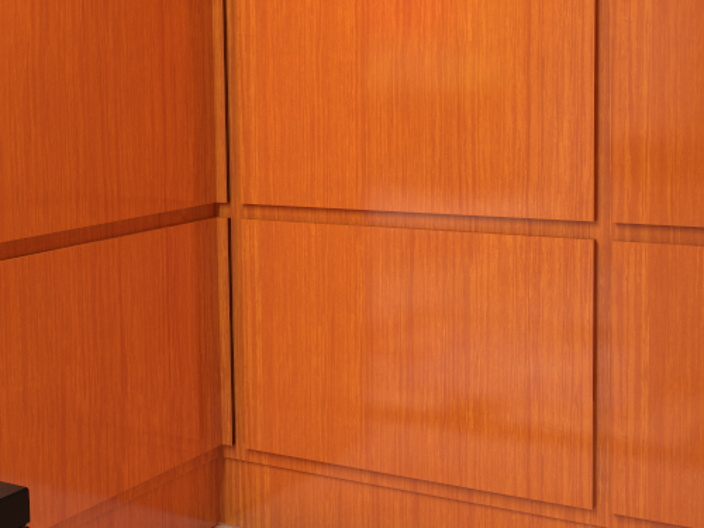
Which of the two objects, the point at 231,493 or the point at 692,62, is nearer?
the point at 692,62

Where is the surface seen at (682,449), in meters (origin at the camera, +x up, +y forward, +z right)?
(-0.48, 3.42, 0.86)

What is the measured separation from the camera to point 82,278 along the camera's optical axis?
343 cm

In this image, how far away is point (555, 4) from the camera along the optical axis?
3.39m

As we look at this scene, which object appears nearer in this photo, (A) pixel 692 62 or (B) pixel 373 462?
(A) pixel 692 62

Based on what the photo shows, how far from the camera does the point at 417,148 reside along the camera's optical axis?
144 inches

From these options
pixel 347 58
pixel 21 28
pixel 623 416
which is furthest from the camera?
pixel 347 58

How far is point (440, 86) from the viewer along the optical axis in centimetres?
358

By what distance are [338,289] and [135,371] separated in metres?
0.66

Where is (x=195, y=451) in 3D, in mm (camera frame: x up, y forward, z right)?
(-595, 3991, -501)

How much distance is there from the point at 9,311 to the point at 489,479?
146 cm

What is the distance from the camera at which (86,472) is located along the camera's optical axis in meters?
3.51

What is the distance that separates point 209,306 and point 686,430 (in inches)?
58.5

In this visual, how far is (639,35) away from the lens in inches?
130

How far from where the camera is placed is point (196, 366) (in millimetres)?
3964

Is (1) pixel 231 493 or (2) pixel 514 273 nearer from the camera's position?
(2) pixel 514 273

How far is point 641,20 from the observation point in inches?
130

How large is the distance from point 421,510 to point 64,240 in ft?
4.47

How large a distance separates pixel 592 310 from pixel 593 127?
50 cm

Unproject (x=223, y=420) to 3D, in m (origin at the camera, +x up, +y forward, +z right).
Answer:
(-0.51, 4.11, -0.42)

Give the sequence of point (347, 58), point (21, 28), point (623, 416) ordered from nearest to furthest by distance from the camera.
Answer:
point (21, 28) < point (623, 416) < point (347, 58)

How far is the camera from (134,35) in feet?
11.7

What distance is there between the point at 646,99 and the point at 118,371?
1.65 metres
